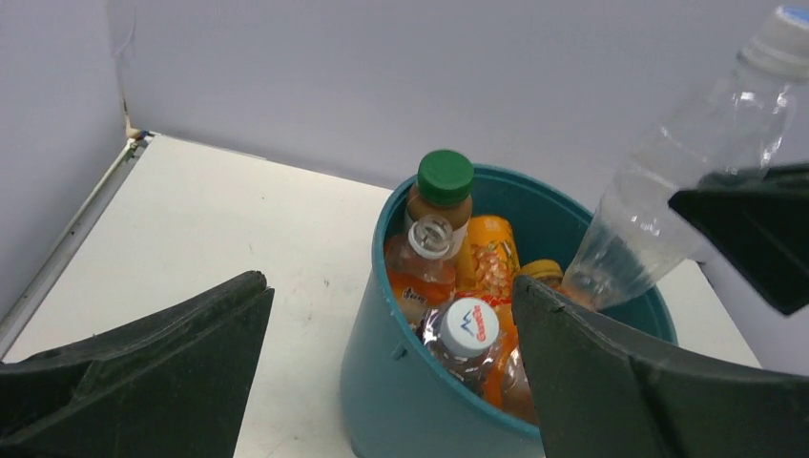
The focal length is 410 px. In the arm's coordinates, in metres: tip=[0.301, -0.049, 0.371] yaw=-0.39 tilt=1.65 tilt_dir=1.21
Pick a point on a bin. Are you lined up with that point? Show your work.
Bin: at (414, 415)
Going straight down, the gripper lands: below the picture
Gap right in the picture ≈ 0.064 m
Gap up in the picture ≈ 0.011 m
Picture right, in the arm's axes = (cos(yaw), sin(yaw)) = (cos(-0.39), sin(-0.39)) = (0.925, -0.380)
Picture up, in the arm's axes = (-sin(yaw), cos(yaw)) = (0.380, 0.925)
Move = gap right · picture right + gap up · picture up = 0.064 · (0.925, -0.380) + 0.011 · (0.380, 0.925) = (0.063, -0.014) m
Target = tip + move = (0.301, -0.049) + (0.063, -0.014) = (0.364, -0.063) m
Distance to move = √(0.063² + (-0.014)²) = 0.065 m
Lined up (within 0.02 m)? 0.065 ≥ 0.02, so no
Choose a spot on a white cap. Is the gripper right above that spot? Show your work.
White cap: at (470, 324)
Going straight down, the gripper lands: below the picture
Gap right in the picture ≈ 0.066 m
Gap up in the picture ≈ 0.031 m
Picture right, in the arm's axes = (cos(yaw), sin(yaw)) = (cos(-0.39), sin(-0.39)) = (0.925, -0.380)
Picture up, in the arm's axes = (-sin(yaw), cos(yaw)) = (0.380, 0.925)
Move = gap right · picture right + gap up · picture up = 0.066 · (0.925, -0.380) + 0.031 · (0.380, 0.925) = (0.073, 0.004) m
Target = tip + move = (0.301, -0.049) + (0.073, 0.004) = (0.374, -0.045) m
Distance to move = √(0.073² + 0.004²) = 0.073 m
Lined up (within 0.02 m)? 0.073 ≥ 0.02, so no
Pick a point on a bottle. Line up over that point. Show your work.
Bottle: at (439, 191)
Going straight down, the gripper lands: below the picture
Gap right in the picture ≈ 0.047 m
Gap up in the picture ≈ 0.123 m
Picture right, in the arm's axes = (cos(yaw), sin(yaw)) = (cos(-0.39), sin(-0.39)) = (0.925, -0.380)
Picture up, in the arm's axes = (-sin(yaw), cos(yaw)) = (0.380, 0.925)
Move = gap right · picture right + gap up · picture up = 0.047 · (0.925, -0.380) + 0.123 · (0.380, 0.925) = (0.090, 0.096) m
Target = tip + move = (0.301, -0.049) + (0.090, 0.096) = (0.391, 0.047) m
Distance to move = √(0.090² + 0.096²) = 0.132 m
Lined up already (within 0.02 m)? 0.132 ≥ 0.02, so no
